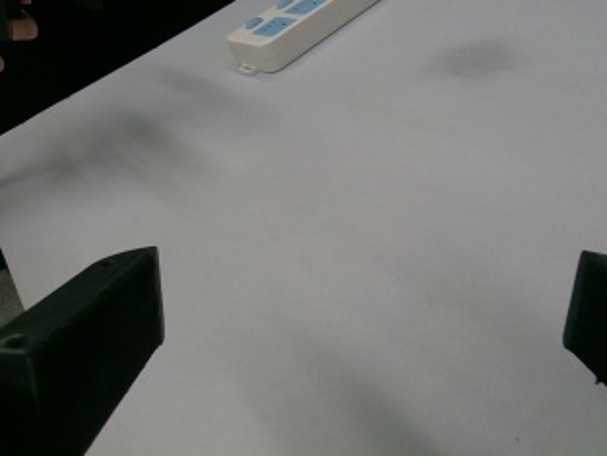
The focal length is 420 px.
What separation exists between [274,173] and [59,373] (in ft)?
0.773

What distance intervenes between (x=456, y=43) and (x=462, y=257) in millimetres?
200

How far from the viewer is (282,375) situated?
0.193 metres

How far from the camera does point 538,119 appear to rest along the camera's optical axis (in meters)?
0.241

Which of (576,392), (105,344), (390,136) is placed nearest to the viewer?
(105,344)

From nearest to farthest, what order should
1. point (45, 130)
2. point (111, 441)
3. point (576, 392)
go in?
point (576, 392) < point (111, 441) < point (45, 130)

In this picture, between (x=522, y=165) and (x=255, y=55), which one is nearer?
(x=522, y=165)

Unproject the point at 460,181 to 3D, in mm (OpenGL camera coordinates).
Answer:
(87, 26, -231)

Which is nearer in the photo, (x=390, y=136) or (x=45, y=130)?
(x=390, y=136)

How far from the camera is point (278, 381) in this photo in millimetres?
192

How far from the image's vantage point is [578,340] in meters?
0.086

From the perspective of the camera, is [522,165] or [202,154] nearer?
[522,165]

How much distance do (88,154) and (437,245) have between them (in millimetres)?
344

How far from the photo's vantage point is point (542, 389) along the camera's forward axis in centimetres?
15.3

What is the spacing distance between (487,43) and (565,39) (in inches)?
1.99

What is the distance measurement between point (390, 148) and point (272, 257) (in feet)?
0.338

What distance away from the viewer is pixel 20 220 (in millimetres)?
365

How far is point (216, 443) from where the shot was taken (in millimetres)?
183

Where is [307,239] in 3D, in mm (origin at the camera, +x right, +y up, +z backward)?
(2, -7, -242)

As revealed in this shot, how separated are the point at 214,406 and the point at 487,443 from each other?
0.382ft

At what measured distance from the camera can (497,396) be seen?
0.157 meters

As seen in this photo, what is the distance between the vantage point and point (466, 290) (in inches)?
7.45

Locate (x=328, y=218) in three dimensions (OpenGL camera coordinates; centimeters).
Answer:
(1.5, 0.6, -24.6)
